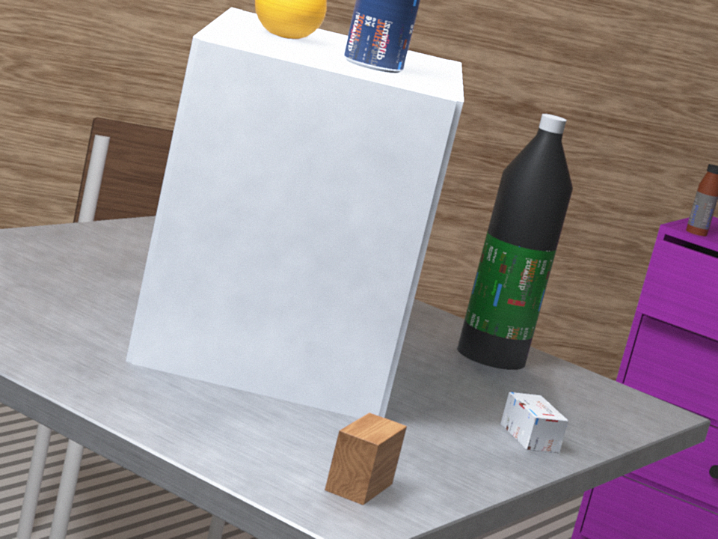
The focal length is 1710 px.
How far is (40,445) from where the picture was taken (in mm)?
3298

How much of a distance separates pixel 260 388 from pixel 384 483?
0.784 ft

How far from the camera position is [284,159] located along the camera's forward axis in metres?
1.744

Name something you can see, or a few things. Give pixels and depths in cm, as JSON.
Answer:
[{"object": "box", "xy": [534, 422], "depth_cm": 182.4}, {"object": "block", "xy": [365, 458], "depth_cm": 157.0}]

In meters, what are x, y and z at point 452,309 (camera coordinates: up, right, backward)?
(-0.107, 0.249, -4.562)

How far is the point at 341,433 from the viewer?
157.5cm

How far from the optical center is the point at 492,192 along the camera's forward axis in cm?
448.8

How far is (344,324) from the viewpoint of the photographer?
1783 mm

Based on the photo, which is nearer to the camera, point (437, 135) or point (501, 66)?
point (437, 135)

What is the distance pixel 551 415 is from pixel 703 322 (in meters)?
1.541

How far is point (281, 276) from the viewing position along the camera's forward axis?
1.774 m

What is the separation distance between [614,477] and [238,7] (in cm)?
250.6

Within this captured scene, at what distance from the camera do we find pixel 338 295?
177.6cm

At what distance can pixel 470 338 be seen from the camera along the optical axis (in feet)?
6.913

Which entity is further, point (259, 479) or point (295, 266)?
point (295, 266)

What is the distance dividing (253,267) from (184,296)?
0.262ft

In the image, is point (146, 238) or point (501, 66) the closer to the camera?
point (146, 238)

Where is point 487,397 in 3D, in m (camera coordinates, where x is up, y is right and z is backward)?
(-0.149, 0.149, -1.976)
